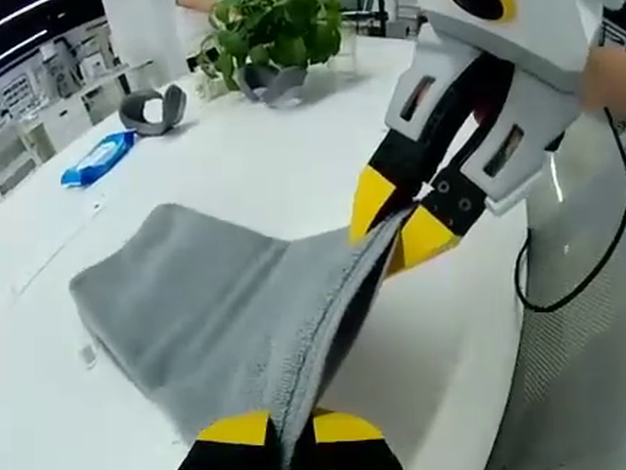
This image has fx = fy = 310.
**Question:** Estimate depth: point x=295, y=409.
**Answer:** Around 90 millimeters.

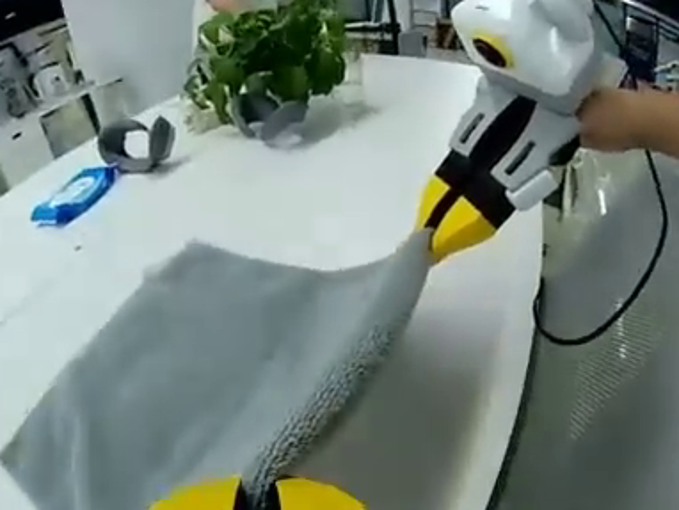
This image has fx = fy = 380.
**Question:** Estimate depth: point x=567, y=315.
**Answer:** Around 314 millimeters.

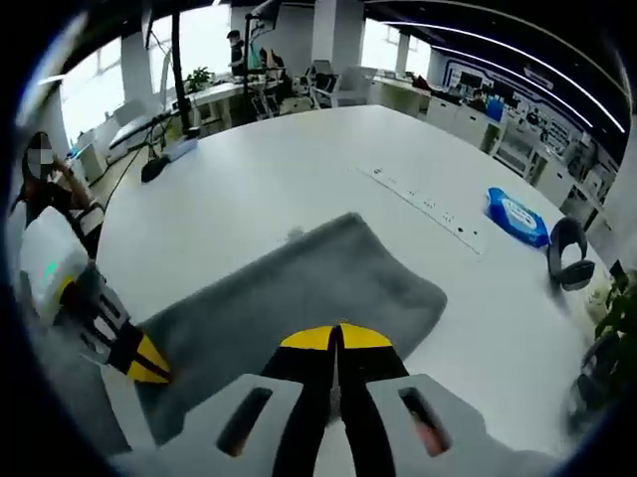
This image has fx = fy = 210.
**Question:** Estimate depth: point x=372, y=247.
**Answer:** Around 256 millimeters.

